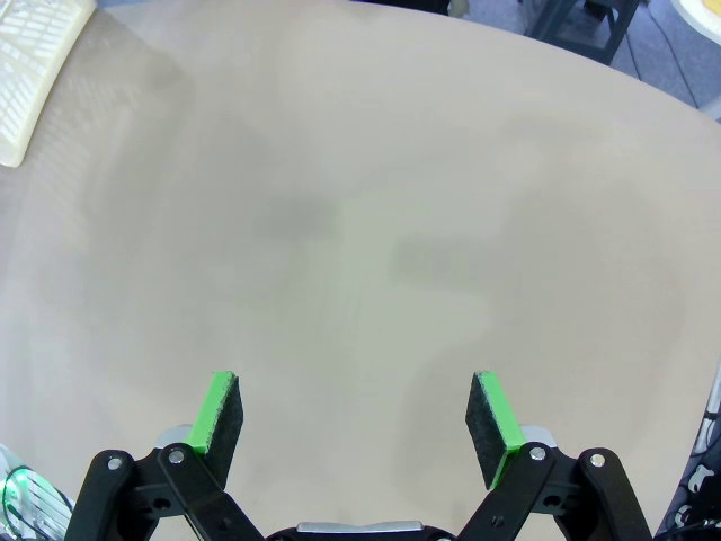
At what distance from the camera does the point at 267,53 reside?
0.340 m

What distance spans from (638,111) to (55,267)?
616 mm

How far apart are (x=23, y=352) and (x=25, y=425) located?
3.71 inches

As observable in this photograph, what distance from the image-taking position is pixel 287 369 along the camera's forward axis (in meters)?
0.321

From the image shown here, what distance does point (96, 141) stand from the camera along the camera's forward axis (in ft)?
1.171

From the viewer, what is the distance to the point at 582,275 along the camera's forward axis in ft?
0.990

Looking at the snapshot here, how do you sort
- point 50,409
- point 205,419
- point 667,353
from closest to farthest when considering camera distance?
1. point 205,419
2. point 667,353
3. point 50,409

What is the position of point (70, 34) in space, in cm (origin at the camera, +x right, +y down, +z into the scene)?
(-38.3, -32.1, 36.1)

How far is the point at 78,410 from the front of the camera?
0.342m

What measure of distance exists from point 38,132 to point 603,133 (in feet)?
2.063

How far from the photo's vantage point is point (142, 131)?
350 mm

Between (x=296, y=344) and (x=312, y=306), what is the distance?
0.034m

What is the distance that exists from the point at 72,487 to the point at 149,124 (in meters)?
0.414

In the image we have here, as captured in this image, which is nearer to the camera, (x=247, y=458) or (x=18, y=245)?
(x=247, y=458)

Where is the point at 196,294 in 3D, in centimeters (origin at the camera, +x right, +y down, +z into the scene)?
(-14.4, 1.3, 33.3)

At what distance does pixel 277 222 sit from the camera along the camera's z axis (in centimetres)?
32.9

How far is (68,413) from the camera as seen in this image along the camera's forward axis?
0.343m

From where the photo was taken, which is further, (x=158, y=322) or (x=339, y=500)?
(x=158, y=322)

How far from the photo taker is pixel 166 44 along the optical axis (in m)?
0.355

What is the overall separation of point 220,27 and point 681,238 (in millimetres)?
497

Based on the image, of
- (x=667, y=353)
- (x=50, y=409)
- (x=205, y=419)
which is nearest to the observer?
(x=205, y=419)

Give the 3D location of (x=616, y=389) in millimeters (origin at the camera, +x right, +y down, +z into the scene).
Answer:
(217, 94, 293)

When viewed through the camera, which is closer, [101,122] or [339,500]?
[339,500]
